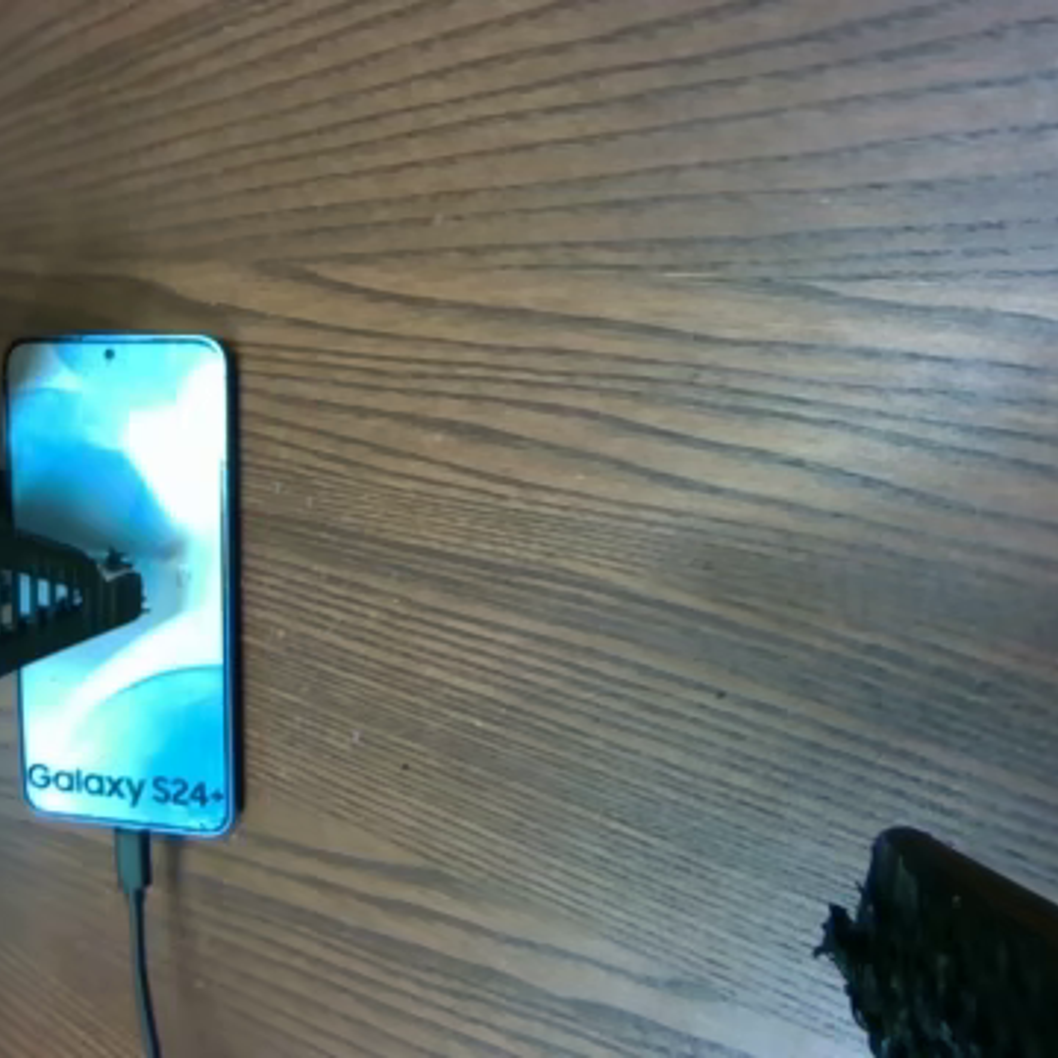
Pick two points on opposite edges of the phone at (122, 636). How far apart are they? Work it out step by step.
Real size ~ 15.9 cm
Endpoints: (119, 335), (125, 826)
Size in the image = sqrt((125 - 119)**2 + (826 - 335)**2) = 491 px
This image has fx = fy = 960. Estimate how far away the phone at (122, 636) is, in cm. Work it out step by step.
Distance from the camera = focal length * real size / size in the image = 960 * 15.9 / 491 = 31.1 cm
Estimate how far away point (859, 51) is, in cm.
18.6
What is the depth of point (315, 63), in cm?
26.1
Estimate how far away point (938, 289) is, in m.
0.183
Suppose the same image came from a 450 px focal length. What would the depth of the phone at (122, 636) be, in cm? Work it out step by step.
Distance from the camera = focal length * real size / size in the image = 450 * 15.9 / 491 = 14.6 cm
